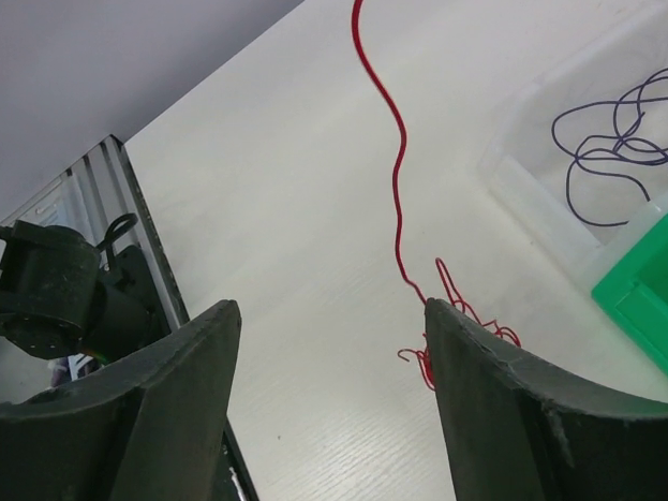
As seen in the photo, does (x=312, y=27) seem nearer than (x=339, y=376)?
No

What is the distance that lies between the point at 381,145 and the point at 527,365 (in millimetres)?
361

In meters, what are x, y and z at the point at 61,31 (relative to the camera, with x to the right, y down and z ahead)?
(-0.308, -0.247, 0.522)

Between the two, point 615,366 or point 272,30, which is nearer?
point 615,366

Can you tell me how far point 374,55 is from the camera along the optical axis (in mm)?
489

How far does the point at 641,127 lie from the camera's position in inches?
13.22

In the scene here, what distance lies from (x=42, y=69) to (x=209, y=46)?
199mm

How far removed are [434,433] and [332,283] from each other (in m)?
0.141

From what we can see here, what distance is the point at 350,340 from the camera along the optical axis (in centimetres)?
35.8

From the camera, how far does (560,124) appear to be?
0.330 metres

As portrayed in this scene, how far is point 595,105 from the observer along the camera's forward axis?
1.092 ft

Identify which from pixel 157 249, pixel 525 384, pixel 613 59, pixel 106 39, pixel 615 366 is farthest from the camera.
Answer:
pixel 106 39

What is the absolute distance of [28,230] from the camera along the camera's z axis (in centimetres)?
32.9

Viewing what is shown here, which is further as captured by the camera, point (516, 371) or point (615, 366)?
point (615, 366)

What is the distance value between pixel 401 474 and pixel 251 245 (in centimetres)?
23.9

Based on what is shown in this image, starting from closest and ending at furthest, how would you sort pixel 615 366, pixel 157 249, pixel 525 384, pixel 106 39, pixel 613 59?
pixel 525 384 → pixel 615 366 → pixel 613 59 → pixel 157 249 → pixel 106 39

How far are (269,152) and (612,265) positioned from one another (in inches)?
13.26

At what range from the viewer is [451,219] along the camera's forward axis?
36.9cm

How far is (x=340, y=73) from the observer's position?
1.629 feet

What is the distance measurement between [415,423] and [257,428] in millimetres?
124

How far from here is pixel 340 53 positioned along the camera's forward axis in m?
0.512

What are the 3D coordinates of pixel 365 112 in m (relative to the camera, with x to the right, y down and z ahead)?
(0.031, -0.136, 0.458)

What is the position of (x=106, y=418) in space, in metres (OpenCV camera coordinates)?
(-0.031, 0.023, 0.063)
